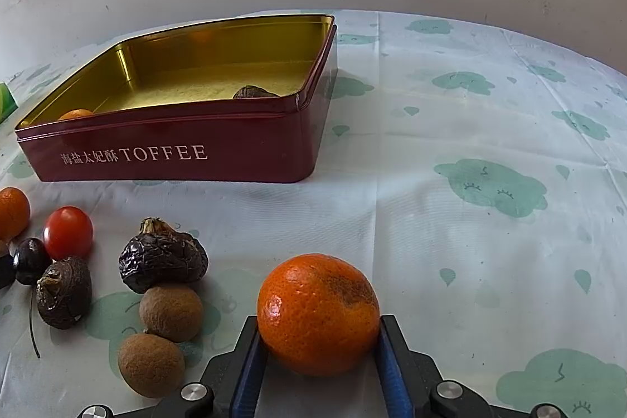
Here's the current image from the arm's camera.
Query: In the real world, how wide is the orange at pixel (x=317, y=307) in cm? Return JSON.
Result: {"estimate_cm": 3.8}
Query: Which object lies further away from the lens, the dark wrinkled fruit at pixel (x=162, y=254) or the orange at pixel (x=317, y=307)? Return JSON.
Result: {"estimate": "dark wrinkled fruit"}
